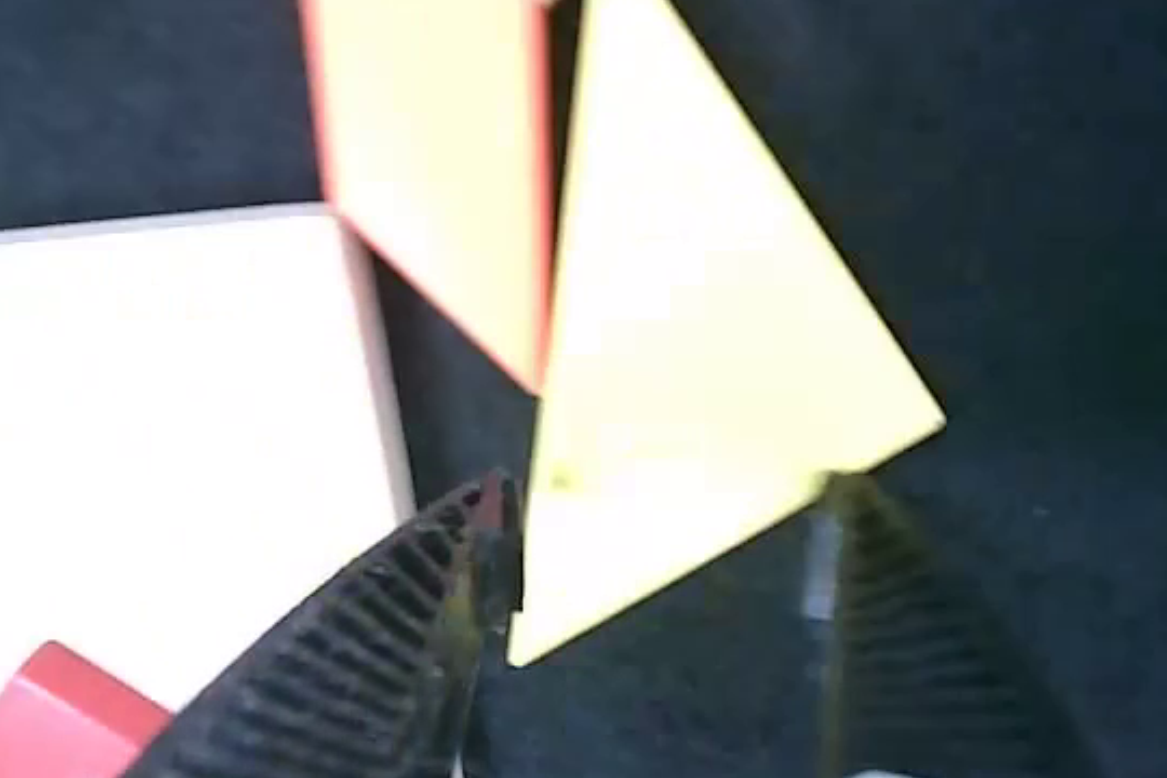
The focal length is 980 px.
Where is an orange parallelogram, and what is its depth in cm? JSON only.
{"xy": [428, 109], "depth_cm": 11.2}
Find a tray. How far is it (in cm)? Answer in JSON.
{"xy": [148, 411], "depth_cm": 13.4}
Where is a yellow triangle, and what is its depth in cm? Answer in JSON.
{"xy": [686, 344], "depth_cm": 12.1}
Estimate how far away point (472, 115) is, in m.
0.112
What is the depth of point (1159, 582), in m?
0.131
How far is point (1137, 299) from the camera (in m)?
0.118
